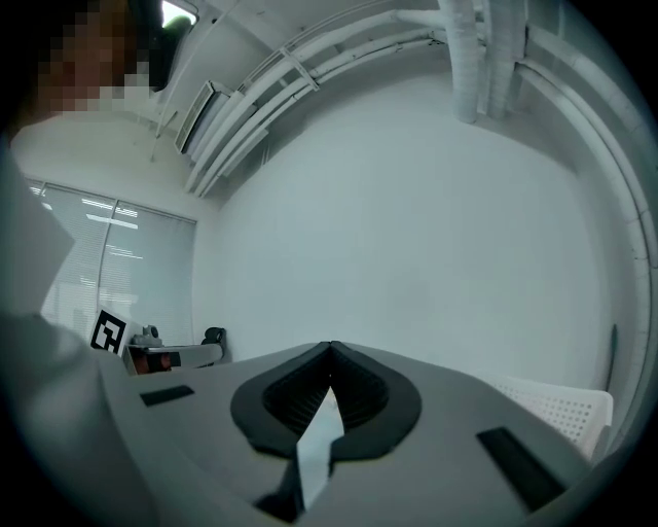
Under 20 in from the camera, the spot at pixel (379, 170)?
No.

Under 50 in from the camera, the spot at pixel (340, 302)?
Yes.

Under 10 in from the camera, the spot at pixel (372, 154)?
No.

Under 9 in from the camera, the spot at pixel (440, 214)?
No.

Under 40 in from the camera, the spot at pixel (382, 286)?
Yes.

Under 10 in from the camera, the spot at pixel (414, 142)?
No.

